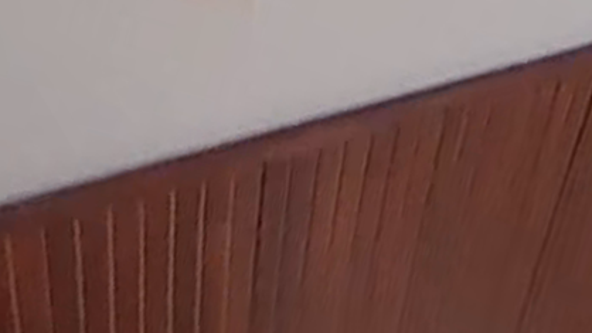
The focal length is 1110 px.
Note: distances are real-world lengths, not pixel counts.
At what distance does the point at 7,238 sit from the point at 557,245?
721 mm

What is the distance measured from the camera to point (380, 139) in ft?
3.484

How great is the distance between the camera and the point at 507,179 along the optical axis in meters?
1.202

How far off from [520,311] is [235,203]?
0.556 m

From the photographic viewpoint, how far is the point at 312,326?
119.9 cm

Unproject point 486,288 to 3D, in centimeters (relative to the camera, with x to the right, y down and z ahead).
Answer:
(23.2, 14.8, 134.6)

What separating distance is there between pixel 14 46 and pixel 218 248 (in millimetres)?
295

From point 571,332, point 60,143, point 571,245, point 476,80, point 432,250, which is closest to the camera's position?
point 60,143

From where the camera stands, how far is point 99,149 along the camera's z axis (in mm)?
886

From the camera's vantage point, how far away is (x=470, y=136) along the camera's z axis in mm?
1124

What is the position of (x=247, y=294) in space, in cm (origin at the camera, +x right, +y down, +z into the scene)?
(-4.8, 12.5, 109.7)

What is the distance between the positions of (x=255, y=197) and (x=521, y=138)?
1.049ft

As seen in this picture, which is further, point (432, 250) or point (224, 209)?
point (432, 250)

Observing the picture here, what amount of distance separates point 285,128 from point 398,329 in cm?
39.8

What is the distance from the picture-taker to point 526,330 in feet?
4.808

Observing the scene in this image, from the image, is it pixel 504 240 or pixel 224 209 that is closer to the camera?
pixel 224 209

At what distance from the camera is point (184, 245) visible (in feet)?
3.320

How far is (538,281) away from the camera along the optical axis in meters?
1.391

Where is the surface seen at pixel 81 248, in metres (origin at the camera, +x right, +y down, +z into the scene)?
(-0.181, 0.069, 0.948)

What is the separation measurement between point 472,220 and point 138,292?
15.65 inches

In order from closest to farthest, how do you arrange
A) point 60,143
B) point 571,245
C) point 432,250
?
point 60,143
point 432,250
point 571,245

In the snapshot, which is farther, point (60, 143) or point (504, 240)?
point (504, 240)

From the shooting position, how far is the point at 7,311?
94.2 centimetres
